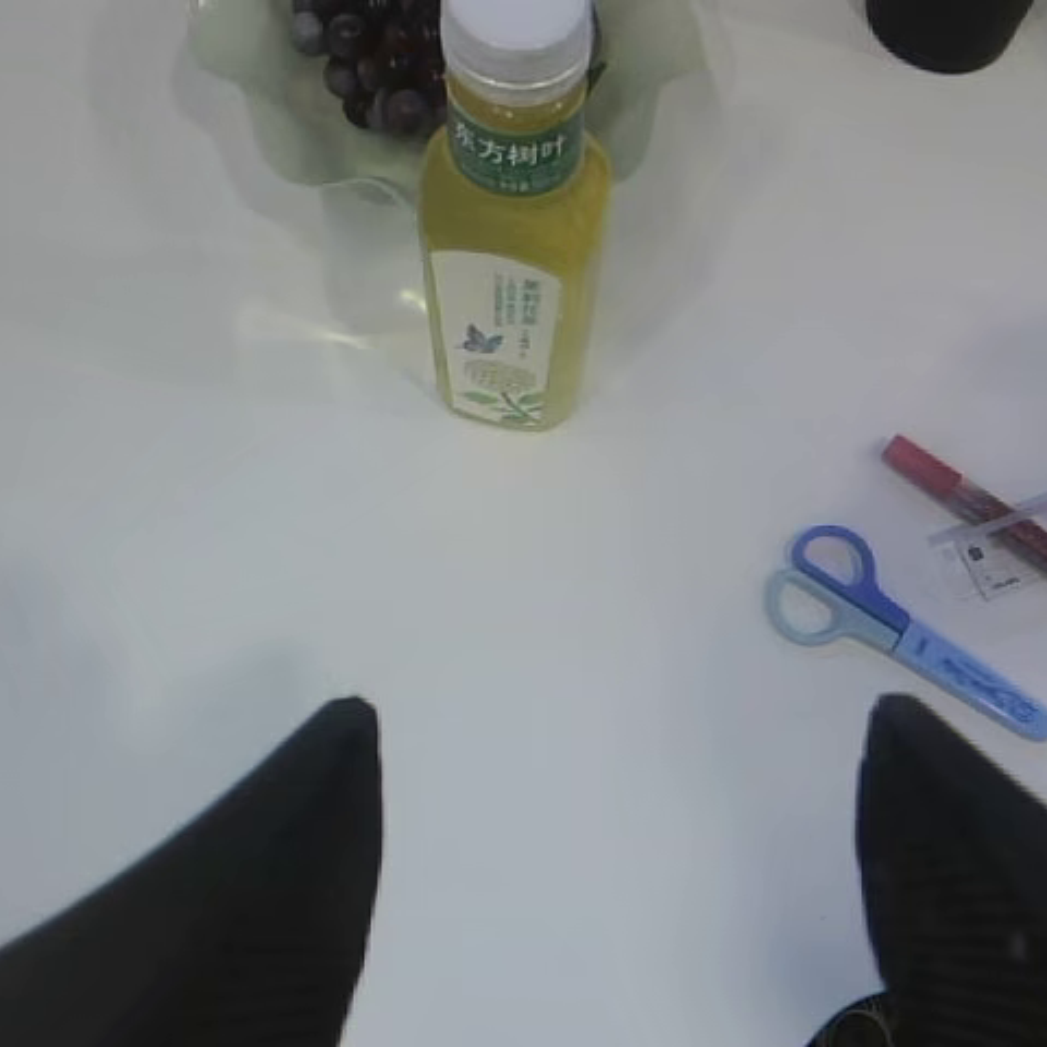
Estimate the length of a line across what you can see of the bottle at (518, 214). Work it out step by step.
True span ≈ 5.9 cm
Edge pixels: (419, 214), (605, 214)
Span in pixels = 605 - 419 = 186 px
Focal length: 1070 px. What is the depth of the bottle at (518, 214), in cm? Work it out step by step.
Distance from the camera = focal length × true span / span in pixels = 1070 × 5.9 / 186 = 33.9 cm
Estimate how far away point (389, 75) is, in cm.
45.9
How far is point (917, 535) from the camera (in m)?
0.457
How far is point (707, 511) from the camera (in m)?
0.453
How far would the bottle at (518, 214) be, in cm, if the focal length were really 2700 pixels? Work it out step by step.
Distance from the camera = focal length × true span / span in pixels = 2700 × 5.9 / 186 = 85.6 cm
